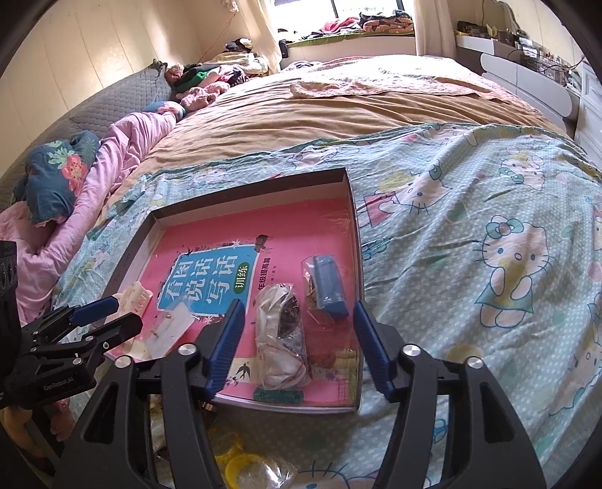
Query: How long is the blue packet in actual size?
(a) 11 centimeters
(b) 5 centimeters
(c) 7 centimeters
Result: (b)
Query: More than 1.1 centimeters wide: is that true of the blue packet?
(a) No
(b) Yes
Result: (b)
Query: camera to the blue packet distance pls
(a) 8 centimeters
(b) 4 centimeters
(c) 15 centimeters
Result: (c)
